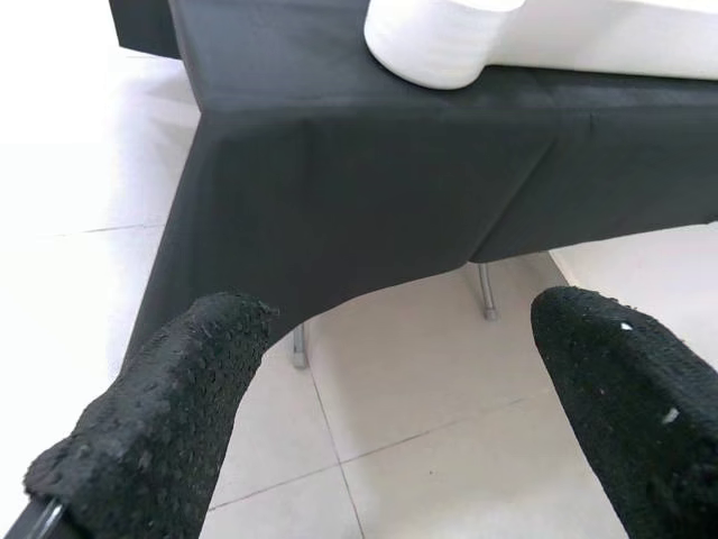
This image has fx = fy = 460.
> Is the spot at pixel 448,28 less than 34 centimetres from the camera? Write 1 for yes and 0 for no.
1
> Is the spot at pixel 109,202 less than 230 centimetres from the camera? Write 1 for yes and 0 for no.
1
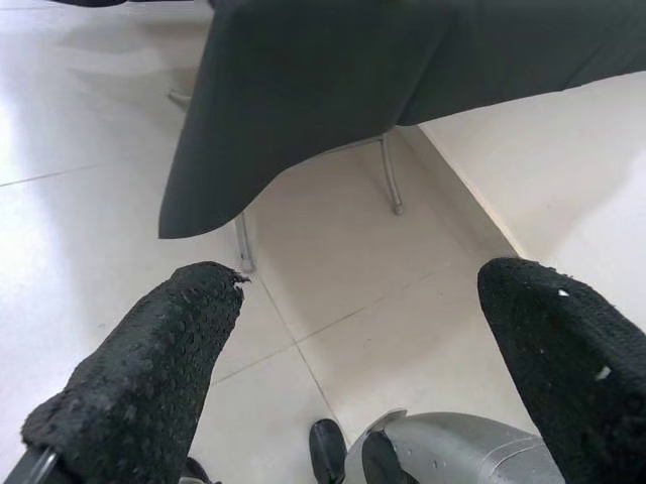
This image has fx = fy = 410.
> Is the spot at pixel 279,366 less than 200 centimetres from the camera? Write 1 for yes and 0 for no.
1
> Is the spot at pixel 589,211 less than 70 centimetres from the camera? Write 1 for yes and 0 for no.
0
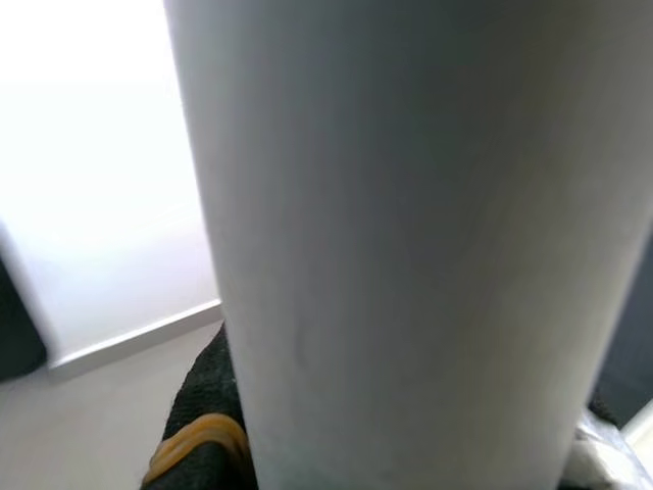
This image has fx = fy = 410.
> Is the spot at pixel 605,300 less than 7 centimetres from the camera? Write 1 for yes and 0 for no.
1
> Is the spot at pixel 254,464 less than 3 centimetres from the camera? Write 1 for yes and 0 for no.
0
